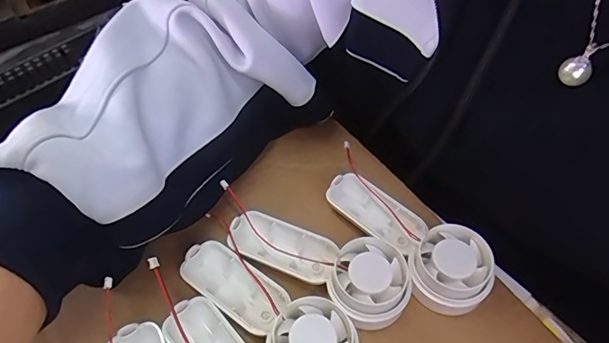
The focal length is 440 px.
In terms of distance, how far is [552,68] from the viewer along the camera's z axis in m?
0.193

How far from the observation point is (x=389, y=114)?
283 mm

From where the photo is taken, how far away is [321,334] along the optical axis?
0.224 meters

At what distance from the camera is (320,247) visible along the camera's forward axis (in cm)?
27.0

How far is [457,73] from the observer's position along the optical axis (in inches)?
8.73

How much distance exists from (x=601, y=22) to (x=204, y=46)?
20.8 cm

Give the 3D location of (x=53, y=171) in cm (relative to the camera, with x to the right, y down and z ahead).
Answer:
(-11.4, 0.0, 19.9)

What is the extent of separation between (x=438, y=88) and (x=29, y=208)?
0.208 meters

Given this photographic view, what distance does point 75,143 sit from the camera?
0.211 meters

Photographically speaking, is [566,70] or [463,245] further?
[463,245]

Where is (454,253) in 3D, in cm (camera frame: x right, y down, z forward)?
(8.5, 4.7, 25.0)

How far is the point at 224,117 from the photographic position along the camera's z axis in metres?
0.278

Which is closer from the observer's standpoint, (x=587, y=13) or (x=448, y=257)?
(x=587, y=13)

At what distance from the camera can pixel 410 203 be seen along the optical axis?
30.4 centimetres

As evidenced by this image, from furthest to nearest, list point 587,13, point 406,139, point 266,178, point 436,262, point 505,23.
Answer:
point 266,178, point 406,139, point 436,262, point 505,23, point 587,13

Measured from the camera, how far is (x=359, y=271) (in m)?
0.244

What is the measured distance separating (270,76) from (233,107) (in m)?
0.031

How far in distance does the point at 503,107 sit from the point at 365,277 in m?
0.114

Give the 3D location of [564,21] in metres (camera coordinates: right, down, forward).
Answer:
(0.107, -0.062, 0.181)

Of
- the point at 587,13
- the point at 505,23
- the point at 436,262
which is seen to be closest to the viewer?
the point at 587,13

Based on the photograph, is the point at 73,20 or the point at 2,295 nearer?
the point at 2,295

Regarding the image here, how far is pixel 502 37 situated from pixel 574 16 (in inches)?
1.19

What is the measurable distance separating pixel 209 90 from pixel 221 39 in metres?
0.034
